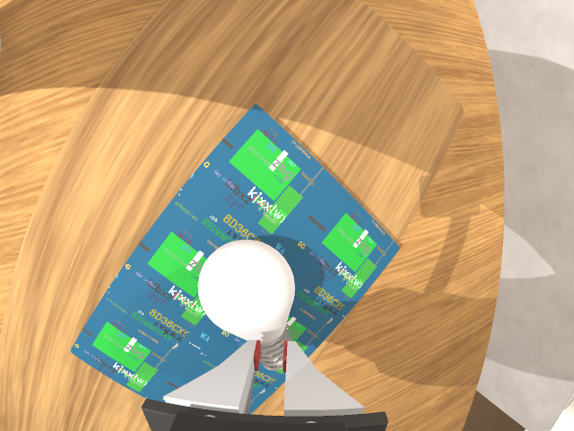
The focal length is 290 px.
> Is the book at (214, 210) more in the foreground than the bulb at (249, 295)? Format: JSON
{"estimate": false}
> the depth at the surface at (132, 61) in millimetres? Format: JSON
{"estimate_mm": 163}
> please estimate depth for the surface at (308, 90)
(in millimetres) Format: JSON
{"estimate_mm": 201}
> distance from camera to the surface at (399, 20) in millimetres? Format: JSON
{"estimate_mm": 213}
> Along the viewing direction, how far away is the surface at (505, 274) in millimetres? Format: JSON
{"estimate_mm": 472}
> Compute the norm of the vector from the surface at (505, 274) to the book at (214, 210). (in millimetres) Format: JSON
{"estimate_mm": 582}
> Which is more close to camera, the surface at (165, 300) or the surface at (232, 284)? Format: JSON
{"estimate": "surface at (232, 284)"}
